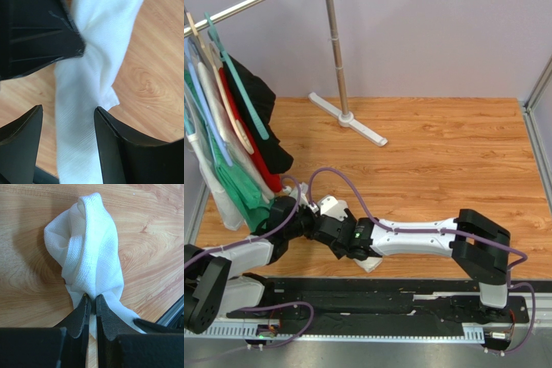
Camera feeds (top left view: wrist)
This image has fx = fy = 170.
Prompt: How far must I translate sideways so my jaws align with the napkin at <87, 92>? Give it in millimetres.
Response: 19 millimetres to the right

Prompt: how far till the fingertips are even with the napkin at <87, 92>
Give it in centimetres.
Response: 1.7 centimetres

